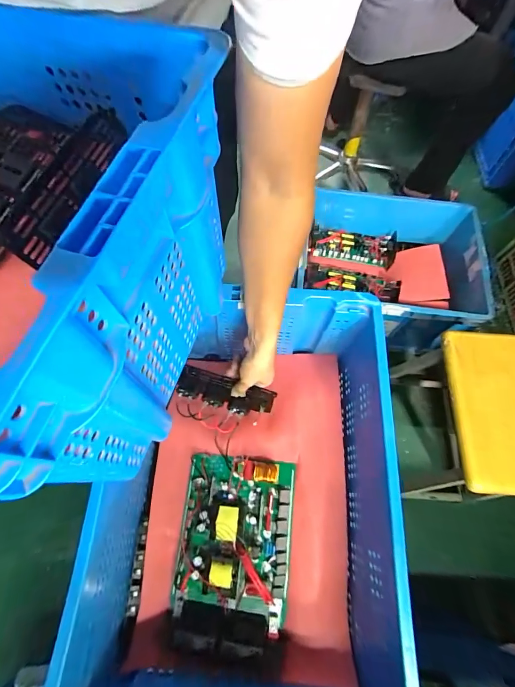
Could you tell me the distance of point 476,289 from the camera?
972 mm

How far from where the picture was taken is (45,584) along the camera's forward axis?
2.865 ft

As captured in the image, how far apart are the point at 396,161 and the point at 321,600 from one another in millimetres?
1594

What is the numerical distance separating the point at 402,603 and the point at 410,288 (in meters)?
0.912

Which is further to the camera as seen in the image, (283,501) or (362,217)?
(362,217)

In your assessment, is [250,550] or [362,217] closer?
[250,550]

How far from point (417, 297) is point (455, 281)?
0.120 metres

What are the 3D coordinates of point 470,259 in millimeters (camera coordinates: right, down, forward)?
(647, -254, 1021)

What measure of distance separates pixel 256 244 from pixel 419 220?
108.6 cm

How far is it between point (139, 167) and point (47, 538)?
1.084 m

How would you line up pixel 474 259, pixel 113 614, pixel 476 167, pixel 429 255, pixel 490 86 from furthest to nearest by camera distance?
pixel 476 167, pixel 490 86, pixel 429 255, pixel 474 259, pixel 113 614

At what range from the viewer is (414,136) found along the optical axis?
4.745ft

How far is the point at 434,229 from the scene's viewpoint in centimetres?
118.2

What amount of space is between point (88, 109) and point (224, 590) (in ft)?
2.172

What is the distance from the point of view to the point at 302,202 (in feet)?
1.179

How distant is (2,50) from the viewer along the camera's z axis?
389 mm

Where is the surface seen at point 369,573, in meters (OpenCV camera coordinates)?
(0.157, 0.321, 0.470)

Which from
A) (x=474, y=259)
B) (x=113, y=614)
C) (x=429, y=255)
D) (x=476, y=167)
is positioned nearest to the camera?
(x=113, y=614)

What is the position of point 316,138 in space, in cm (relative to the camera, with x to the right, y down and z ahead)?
(5.5, -19.2, 31.4)

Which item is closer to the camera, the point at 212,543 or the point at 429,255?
the point at 212,543

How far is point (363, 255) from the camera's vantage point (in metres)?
1.161

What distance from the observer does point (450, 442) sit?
3.337ft

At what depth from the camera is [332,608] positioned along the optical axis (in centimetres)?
51.2
